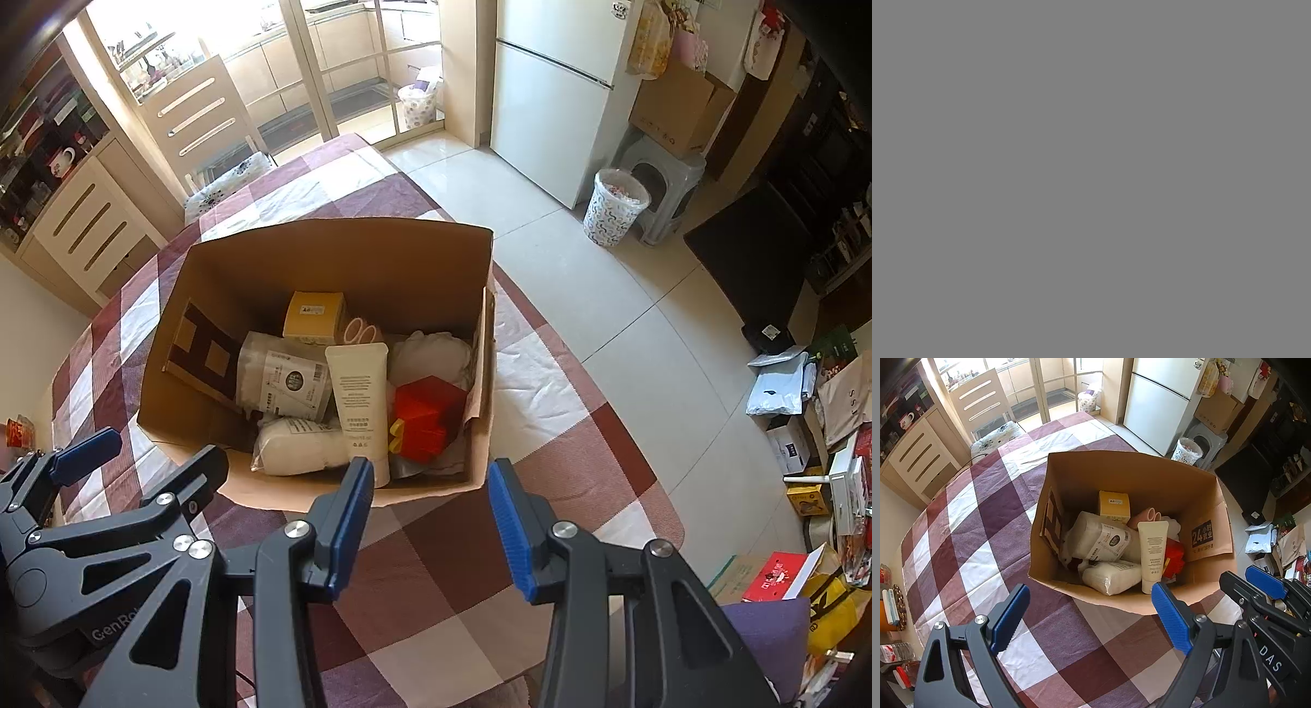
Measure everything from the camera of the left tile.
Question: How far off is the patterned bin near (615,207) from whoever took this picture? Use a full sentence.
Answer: Along the camera's viewing axis, the patterned bin near (615,207) is 99.5 cm out.

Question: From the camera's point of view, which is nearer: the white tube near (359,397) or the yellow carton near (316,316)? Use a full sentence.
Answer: Between the yellow carton near (316,316) and the white tube near (359,397), the nearer to the camera turns out to be the white tube.

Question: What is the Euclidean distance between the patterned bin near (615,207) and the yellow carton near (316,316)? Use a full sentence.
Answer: The direct distance between the patterned bin near (615,207) and the yellow carton near (316,316) works out to 123.2 cm.

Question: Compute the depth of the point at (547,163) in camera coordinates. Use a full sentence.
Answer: From the viewpoint of this photo, the point at (547,163) is 117.9 cm away.

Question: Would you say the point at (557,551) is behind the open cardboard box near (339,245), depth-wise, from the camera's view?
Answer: Nope

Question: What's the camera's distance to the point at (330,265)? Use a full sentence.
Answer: From the lens, the point at (330,265) is about 22.6 cm away.

